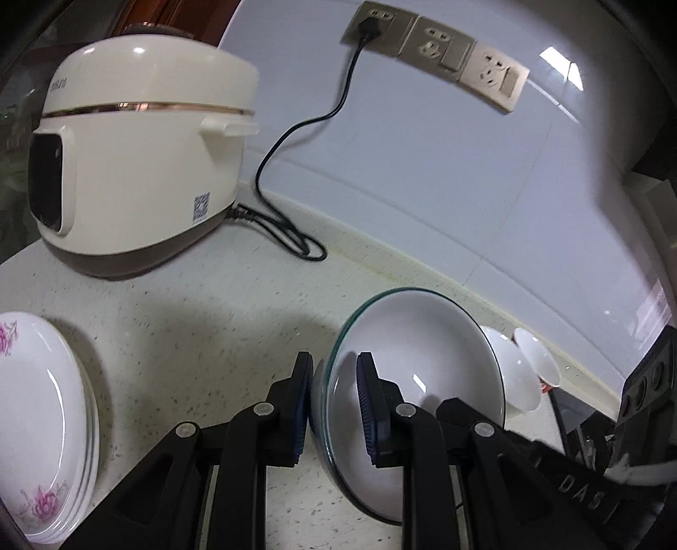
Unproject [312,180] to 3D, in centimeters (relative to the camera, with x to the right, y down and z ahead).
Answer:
(-3.1, -16.2, 35.6)

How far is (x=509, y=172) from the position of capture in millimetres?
270

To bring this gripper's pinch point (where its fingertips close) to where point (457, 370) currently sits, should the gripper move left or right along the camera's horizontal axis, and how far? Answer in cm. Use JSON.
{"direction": "right", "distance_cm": 7.4}

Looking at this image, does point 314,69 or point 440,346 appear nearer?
point 440,346

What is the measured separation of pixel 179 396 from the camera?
0.463ft

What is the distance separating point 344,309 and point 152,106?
0.865 feet

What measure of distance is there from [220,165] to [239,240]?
0.376ft

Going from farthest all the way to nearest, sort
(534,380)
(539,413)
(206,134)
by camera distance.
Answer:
(539,413) > (534,380) > (206,134)

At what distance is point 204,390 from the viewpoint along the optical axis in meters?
0.153

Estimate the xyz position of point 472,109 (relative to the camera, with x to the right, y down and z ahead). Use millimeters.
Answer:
(183, -239, 244)

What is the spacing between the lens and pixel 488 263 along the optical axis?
34.1 cm

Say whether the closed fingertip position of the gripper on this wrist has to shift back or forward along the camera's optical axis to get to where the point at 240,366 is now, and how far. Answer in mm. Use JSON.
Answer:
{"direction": "forward", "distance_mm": 50}

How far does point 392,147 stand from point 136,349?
1.186 feet

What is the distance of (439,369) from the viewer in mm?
142

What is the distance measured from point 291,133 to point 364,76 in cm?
13.2

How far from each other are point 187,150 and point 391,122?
256 millimetres

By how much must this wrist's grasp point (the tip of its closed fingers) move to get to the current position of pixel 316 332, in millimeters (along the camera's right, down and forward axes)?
(-16, 4, 109)

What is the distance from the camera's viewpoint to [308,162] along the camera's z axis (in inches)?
13.55

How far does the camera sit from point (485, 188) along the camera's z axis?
0.959ft

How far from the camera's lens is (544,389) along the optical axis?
22.4 cm

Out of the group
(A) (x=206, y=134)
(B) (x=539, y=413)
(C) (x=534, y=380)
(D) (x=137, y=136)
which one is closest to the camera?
(D) (x=137, y=136)

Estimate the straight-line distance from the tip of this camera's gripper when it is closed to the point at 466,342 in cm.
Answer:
7.8

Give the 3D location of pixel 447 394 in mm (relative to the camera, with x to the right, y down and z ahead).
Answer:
(68, 62, 136)

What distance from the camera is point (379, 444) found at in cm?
6.6

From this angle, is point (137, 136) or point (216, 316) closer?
point (137, 136)

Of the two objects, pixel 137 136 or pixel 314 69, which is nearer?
pixel 137 136

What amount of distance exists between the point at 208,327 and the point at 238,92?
220mm
